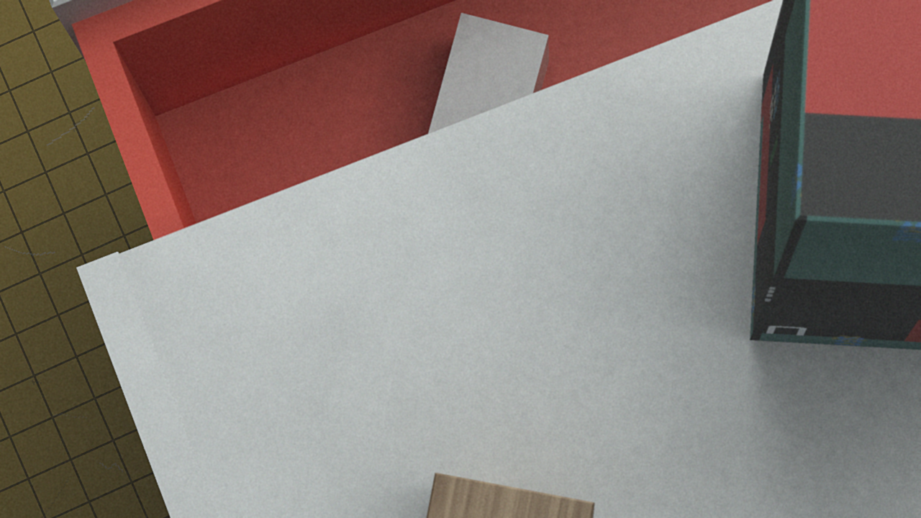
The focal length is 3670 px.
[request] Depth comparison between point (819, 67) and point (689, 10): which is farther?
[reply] Point (689, 10)
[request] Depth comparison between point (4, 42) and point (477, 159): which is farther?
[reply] Point (4, 42)
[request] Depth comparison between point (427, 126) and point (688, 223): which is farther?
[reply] Point (427, 126)
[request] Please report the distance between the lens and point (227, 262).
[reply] 0.866 meters
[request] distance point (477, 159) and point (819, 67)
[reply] 0.187 meters
